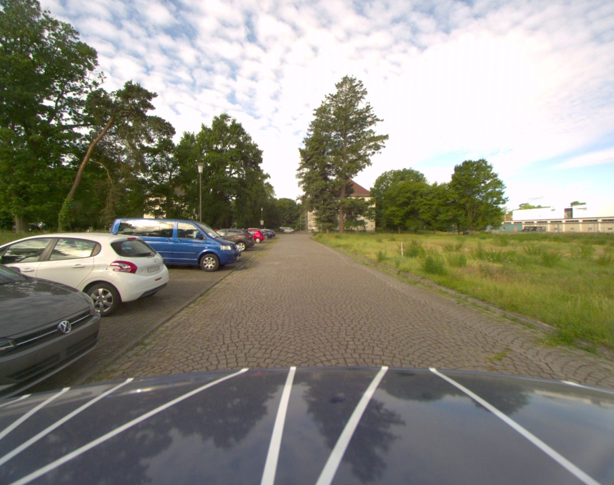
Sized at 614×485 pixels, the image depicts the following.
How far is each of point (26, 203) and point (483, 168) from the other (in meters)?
57.4

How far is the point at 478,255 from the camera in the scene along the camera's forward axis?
12.0m

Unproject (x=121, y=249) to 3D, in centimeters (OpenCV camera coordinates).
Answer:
(-367, 13, 520)

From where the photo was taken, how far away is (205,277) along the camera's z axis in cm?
954

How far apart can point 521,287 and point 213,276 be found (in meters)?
9.11

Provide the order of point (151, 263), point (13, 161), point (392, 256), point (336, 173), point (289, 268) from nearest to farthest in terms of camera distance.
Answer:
point (151, 263) → point (289, 268) → point (392, 256) → point (13, 161) → point (336, 173)

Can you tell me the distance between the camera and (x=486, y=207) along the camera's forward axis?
37.3 meters

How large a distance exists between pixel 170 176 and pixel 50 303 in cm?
5022

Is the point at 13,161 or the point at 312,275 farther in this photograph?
the point at 13,161

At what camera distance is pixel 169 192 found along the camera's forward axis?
4056cm

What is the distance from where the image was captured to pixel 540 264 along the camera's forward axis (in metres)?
10.7

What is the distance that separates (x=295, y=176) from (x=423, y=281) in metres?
48.5

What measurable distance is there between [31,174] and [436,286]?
3987cm

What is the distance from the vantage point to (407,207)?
55.7m

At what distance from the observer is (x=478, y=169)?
39812 mm

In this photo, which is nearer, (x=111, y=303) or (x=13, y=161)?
(x=111, y=303)

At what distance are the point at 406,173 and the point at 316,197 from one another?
1248 inches

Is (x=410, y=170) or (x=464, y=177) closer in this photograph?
(x=464, y=177)

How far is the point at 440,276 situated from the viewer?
324 inches

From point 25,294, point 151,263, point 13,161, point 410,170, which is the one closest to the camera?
point 25,294

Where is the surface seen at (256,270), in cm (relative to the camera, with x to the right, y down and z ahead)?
(-207, 114, 1105)

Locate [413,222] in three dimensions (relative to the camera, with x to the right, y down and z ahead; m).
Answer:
(21.15, -4.11, 55.25)

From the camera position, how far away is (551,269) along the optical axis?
10.1m
